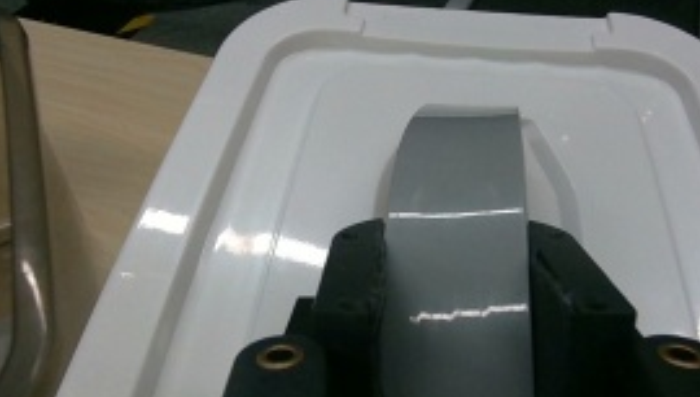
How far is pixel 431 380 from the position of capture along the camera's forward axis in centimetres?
8.5

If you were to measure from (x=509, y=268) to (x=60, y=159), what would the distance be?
1.255 ft

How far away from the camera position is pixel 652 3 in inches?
70.25

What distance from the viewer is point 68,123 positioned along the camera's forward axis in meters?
0.43

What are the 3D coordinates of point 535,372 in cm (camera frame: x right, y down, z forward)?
(2.9, 2.7, 8.4)

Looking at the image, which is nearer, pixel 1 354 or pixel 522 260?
pixel 522 260

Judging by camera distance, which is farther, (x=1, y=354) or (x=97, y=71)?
(x=97, y=71)

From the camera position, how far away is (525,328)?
85mm

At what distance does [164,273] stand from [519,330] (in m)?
0.09

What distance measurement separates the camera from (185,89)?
454 millimetres

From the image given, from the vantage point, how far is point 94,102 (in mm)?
442

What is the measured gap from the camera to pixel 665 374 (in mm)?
62

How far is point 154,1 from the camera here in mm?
1748

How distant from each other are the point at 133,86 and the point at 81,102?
3.9cm

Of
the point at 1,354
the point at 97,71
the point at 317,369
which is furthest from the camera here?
the point at 97,71

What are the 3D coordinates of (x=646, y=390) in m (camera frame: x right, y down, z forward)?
(0.035, 0.023, 0.063)

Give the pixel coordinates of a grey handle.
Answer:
[455, 240]

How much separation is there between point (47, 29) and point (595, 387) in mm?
556
